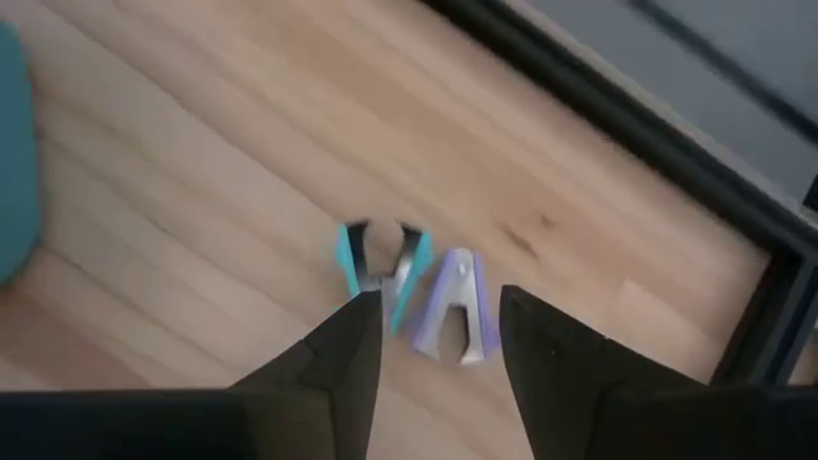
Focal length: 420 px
Operator: If you rotated the image a half turn, which side of the purple staple remover at [458, 291] would the black frame rail at [771, 334] be on, left or right?
Robot: Left
Operator: Would choosing the black frame rail at [771, 334] be an error if the request was for whichever of the black frame rail at [771, 334] and the purple staple remover at [458, 291] is further left in the image?
Robot: Yes
